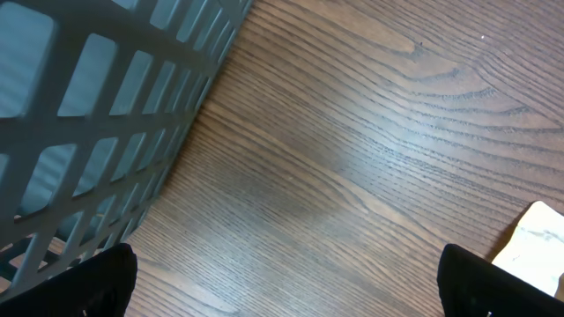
The spot at (354,173) sits 9.7 in from the camera.
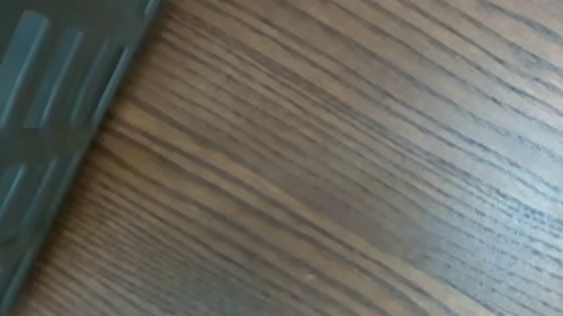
The spot at (381,233) sits 9.6 in from the camera.
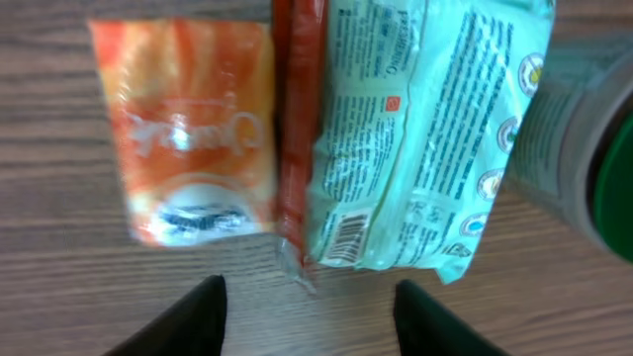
The spot at (462,75) sits 4.0 in from the camera.
